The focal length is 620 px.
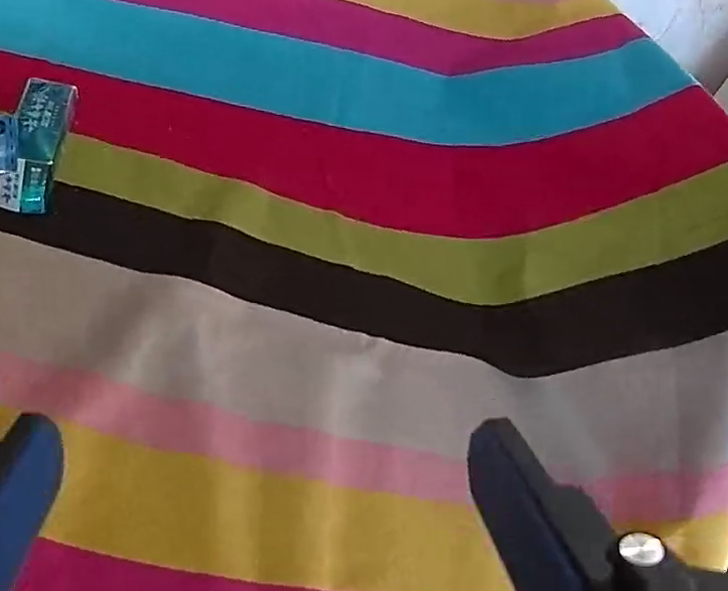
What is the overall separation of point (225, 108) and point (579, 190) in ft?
0.710

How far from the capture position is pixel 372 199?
0.352 m

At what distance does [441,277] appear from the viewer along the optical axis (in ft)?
1.107

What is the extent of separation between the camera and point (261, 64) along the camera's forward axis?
37.9cm

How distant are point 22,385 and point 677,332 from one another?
11.45 inches

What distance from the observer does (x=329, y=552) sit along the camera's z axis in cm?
21.1

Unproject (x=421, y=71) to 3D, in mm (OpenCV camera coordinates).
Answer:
(43, -154, 411)

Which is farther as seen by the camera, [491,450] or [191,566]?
[191,566]

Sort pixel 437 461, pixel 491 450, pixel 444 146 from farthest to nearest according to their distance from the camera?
pixel 444 146 → pixel 437 461 → pixel 491 450

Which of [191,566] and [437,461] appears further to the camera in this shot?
[437,461]

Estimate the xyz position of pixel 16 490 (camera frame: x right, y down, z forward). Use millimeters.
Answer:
(-55, 33, 86)

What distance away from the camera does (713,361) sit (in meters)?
0.261

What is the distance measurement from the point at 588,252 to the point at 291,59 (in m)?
0.224

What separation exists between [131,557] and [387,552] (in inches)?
3.72

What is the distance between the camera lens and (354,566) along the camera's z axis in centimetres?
21.1

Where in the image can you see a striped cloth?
[258, 272]

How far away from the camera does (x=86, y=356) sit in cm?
22.3

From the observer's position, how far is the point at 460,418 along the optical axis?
0.281 m
